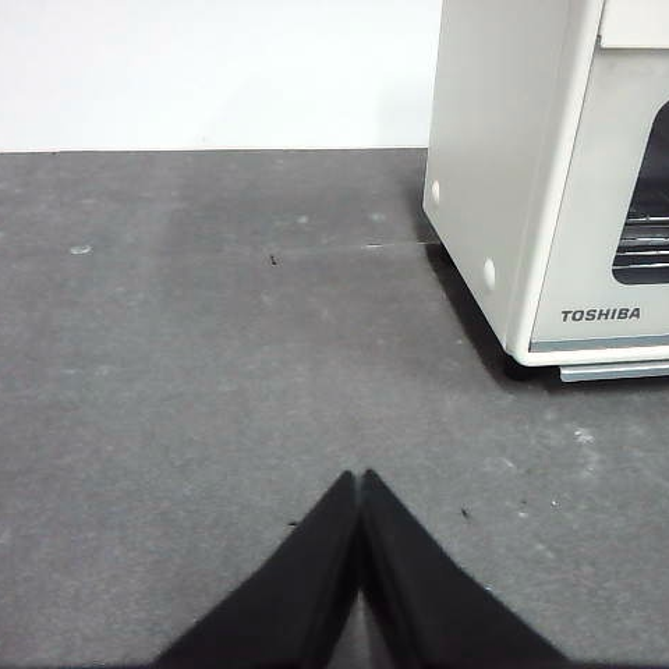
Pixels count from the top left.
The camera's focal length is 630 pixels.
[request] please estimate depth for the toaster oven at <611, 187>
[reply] Approximately 273 mm.
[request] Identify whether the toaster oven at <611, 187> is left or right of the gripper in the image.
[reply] I'd say right.
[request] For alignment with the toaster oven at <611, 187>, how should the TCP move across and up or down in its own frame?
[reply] Move 107 mm right and 35 mm up.
